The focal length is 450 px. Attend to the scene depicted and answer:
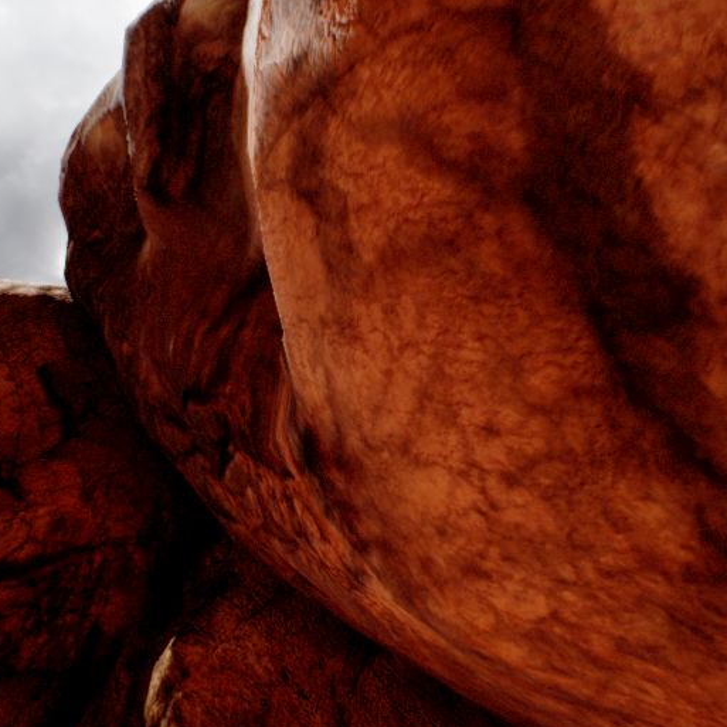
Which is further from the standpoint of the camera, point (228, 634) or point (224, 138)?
point (228, 634)

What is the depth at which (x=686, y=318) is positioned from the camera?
6.58 ft

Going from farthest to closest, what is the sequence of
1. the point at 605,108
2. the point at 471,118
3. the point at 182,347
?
the point at 182,347 > the point at 471,118 > the point at 605,108

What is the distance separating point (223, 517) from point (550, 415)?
308 inches

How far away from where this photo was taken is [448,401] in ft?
9.67

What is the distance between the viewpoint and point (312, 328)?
12.2 ft

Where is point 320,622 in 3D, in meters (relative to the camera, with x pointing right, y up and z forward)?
(-0.76, -4.74, 8.70)

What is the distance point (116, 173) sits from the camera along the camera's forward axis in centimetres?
998

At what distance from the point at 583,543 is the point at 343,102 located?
10.5 feet

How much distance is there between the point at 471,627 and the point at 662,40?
14.1ft

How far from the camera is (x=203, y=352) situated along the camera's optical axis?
6373 mm

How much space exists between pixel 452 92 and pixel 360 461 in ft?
9.18

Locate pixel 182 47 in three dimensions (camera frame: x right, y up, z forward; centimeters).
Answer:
(-264, 463, 650)

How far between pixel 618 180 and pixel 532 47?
86 cm

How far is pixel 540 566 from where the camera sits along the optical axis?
306 centimetres

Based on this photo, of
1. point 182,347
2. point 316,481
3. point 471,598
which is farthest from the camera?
point 182,347

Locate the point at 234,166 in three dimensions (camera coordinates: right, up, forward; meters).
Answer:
(-1.75, 2.70, 6.14)

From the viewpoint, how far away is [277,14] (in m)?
3.45

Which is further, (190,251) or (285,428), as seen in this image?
(190,251)

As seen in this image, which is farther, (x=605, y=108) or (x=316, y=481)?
(x=316, y=481)

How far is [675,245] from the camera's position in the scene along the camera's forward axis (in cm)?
206

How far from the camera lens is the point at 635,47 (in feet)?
7.22

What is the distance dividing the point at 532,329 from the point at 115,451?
12.8 meters
